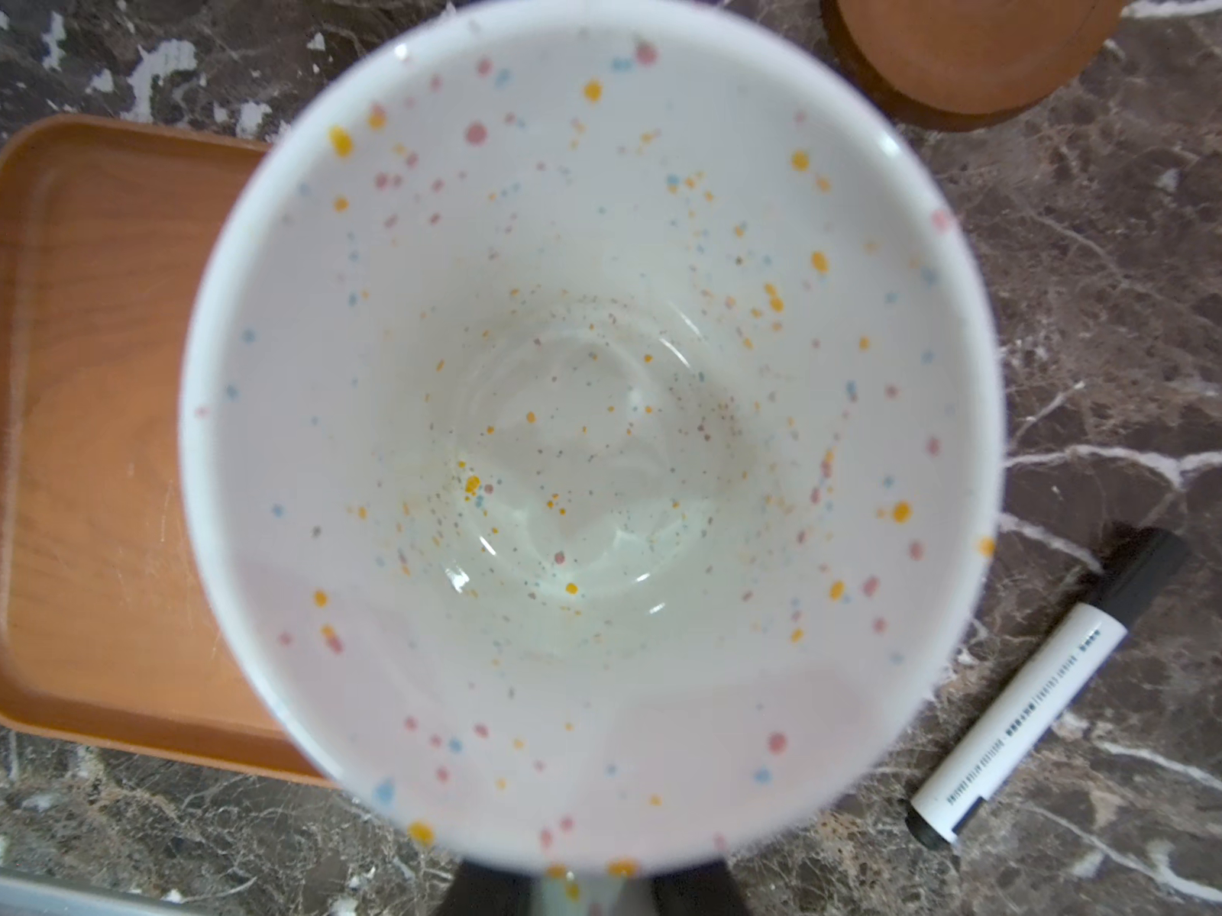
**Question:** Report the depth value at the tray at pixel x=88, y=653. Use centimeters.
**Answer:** Its depth is about 21.0 centimeters.

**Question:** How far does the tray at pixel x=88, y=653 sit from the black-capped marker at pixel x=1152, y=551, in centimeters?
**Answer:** roughly 41.9 centimeters

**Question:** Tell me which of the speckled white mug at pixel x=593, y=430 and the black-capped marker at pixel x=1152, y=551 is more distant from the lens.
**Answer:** Looks like the black-capped marker.

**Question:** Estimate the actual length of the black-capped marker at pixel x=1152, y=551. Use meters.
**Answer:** Probably 0.144 meters.

